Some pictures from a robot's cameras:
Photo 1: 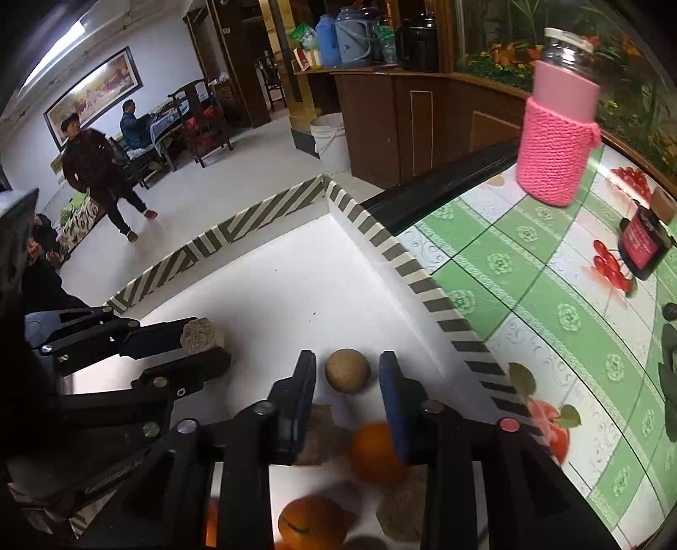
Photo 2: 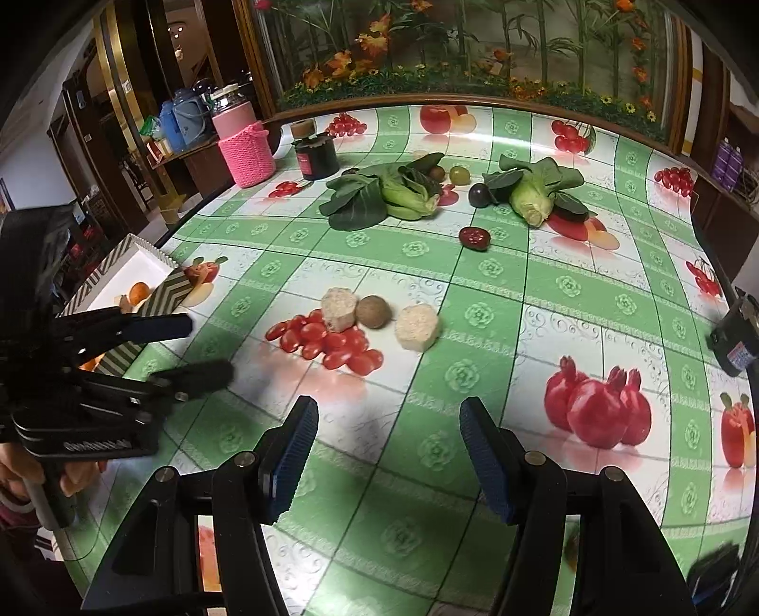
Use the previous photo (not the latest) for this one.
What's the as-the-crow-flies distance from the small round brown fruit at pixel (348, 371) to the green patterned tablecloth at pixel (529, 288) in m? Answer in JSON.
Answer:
{"result_m": 0.143}
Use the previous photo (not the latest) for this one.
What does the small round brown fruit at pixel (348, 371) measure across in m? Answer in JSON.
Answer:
{"result_m": 0.023}
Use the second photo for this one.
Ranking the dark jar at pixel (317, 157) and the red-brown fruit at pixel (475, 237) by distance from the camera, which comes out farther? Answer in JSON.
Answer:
{"result": "dark jar"}
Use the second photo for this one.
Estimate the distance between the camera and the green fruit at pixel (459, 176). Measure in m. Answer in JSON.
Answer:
{"result_m": 0.310}
